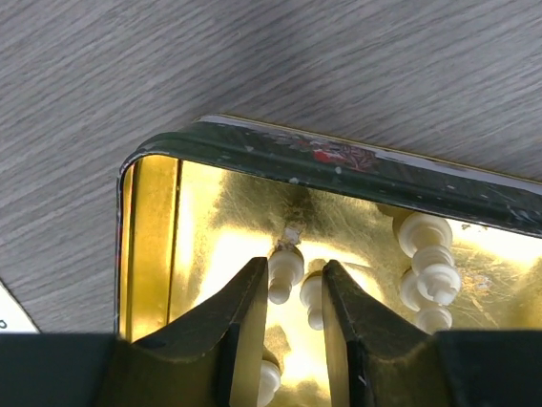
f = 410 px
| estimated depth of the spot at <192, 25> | 15.0 cm |
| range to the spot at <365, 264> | 16.6 cm |
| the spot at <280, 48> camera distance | 14.7 cm |
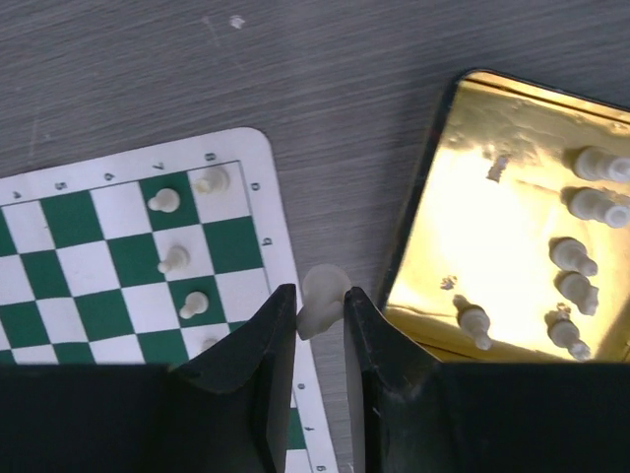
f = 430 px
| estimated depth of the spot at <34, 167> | 30.3 cm |
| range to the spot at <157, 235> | 30.0 cm |
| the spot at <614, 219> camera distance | 21.7 cm |
